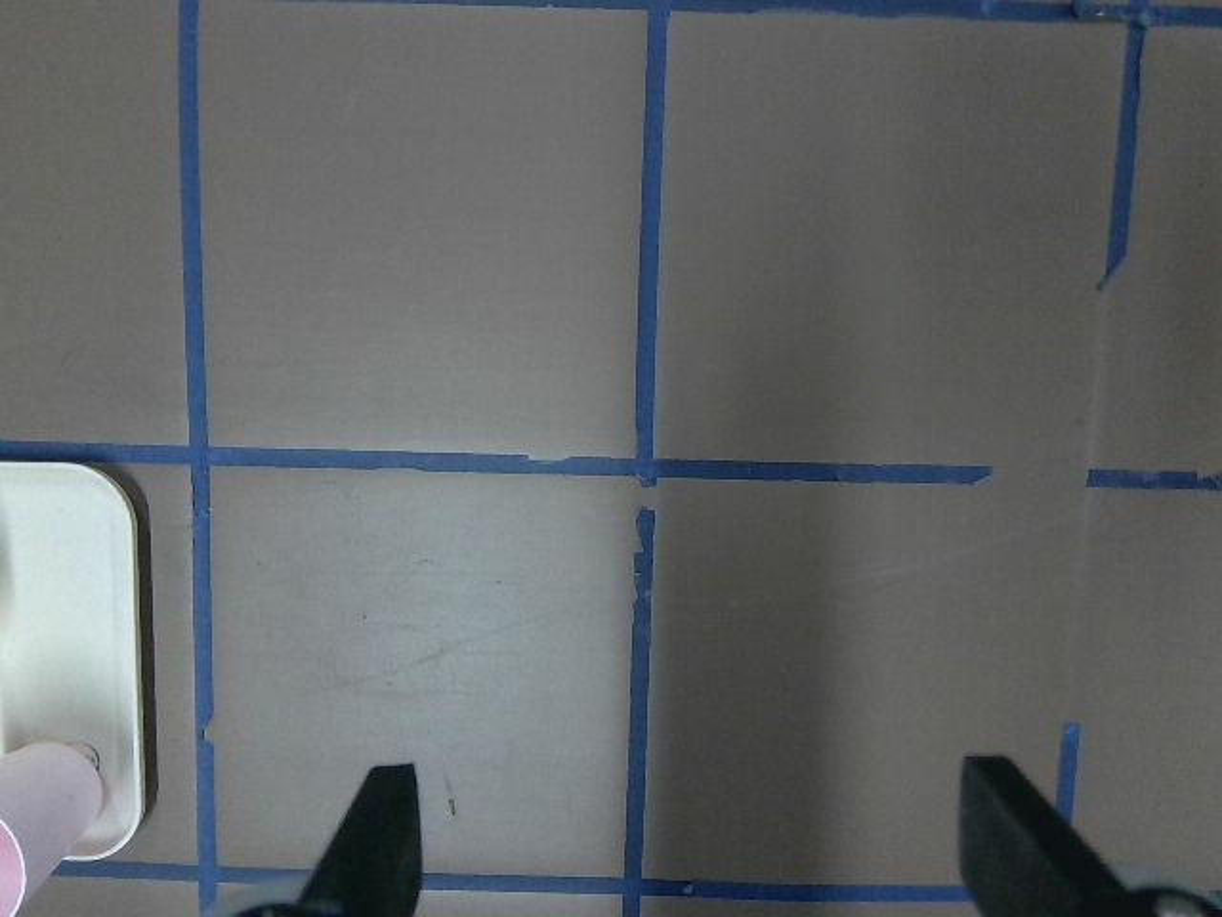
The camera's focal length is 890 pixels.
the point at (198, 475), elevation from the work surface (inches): 0.0
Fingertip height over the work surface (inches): 12.6
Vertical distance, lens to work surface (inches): 18.6
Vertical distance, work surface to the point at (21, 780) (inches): 1.9
